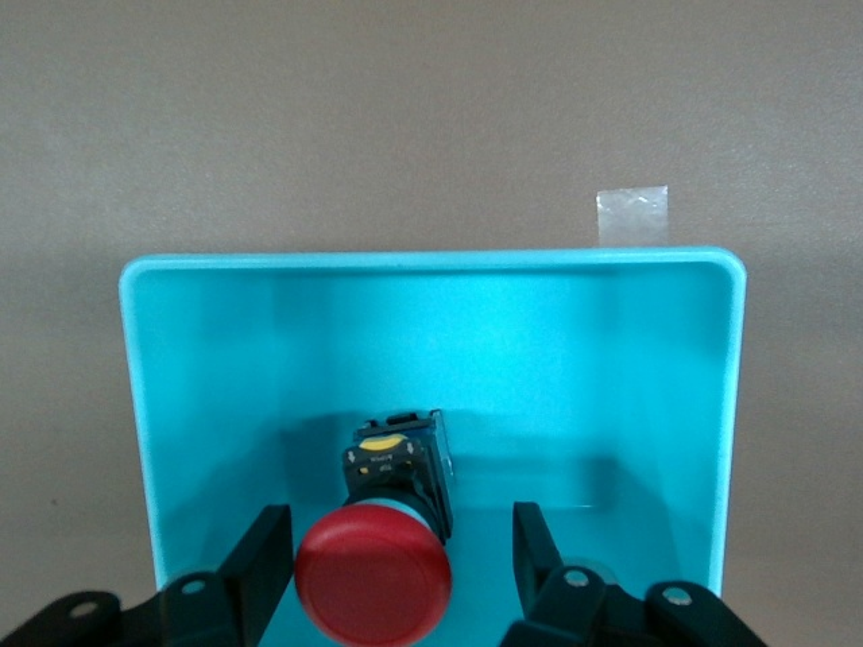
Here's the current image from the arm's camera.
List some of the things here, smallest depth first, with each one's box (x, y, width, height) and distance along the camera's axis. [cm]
1. red emergency stop button: [295, 504, 157, 143]; 12.0 cm
2. clear tape piece: [596, 186, 73, 61]; 18.0 cm
3. blue plastic bin: [121, 248, 625, 398]; 19.2 cm

